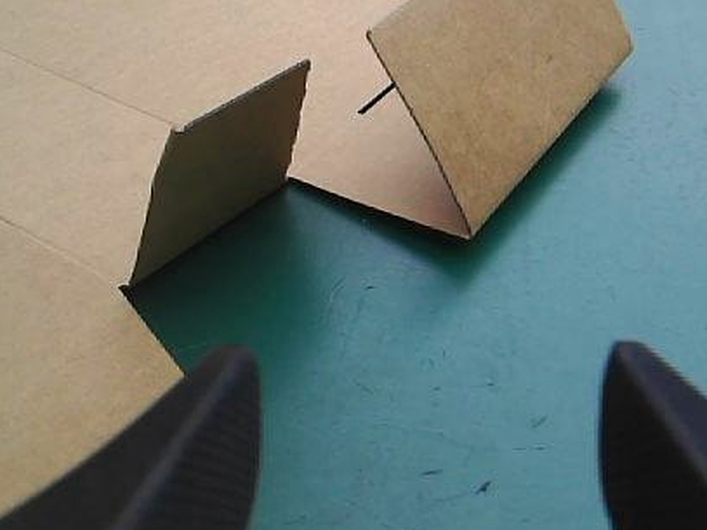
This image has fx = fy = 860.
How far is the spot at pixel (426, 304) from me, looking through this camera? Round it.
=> 36 centimeters
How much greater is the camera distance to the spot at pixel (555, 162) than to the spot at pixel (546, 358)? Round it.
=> 8 centimeters
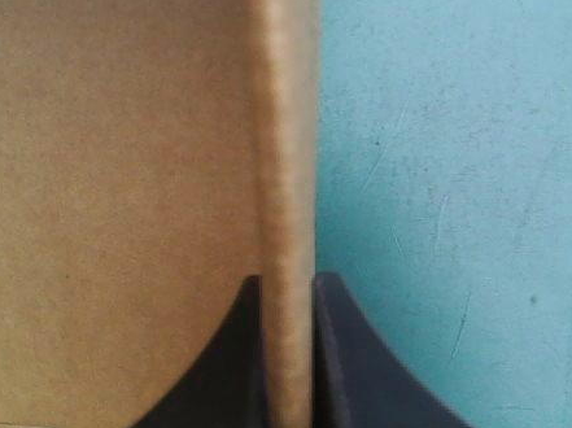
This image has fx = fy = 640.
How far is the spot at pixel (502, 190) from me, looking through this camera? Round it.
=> 35 centimeters
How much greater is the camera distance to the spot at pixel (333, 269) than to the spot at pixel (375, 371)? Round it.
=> 28 centimeters
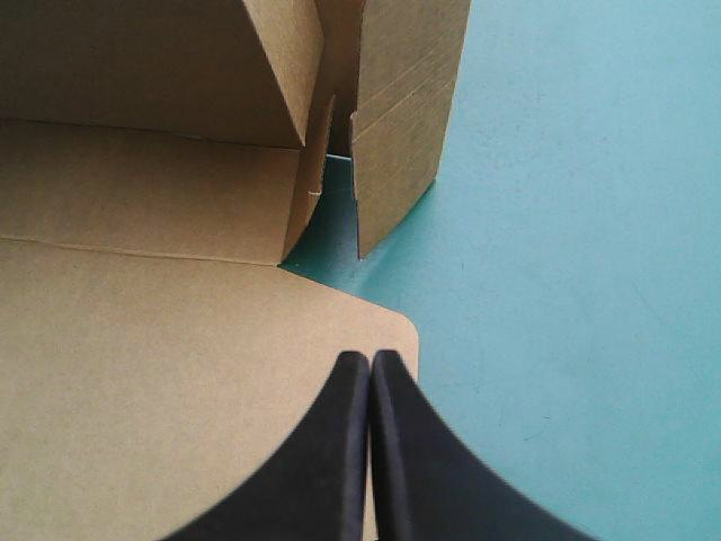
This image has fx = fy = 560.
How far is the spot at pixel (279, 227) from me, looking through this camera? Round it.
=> 38 centimeters
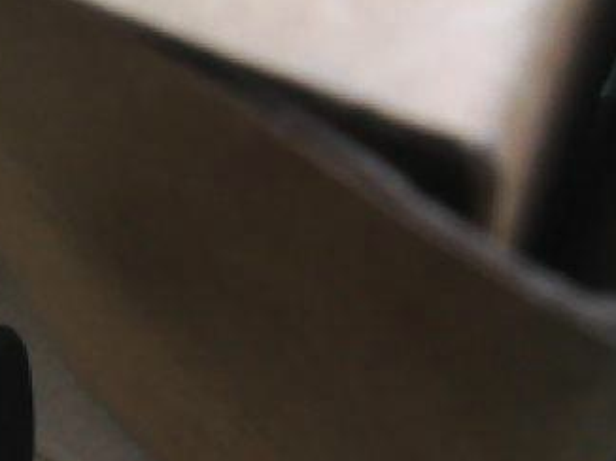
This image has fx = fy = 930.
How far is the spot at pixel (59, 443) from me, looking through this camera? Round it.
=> 22 centimeters
